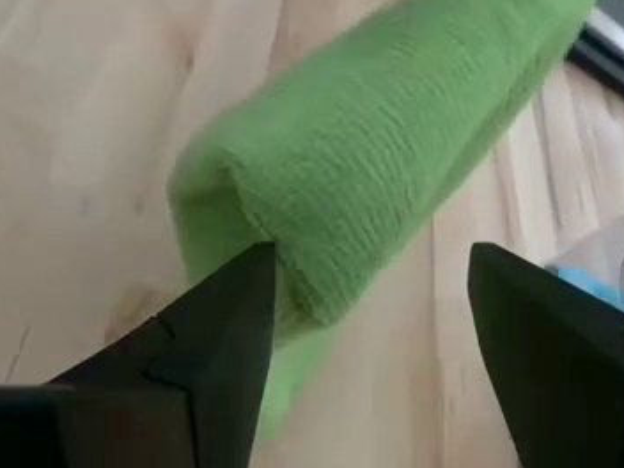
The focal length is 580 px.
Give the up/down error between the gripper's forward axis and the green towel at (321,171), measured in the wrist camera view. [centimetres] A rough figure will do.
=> up by 2 cm
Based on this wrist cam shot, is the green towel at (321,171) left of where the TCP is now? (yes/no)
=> yes
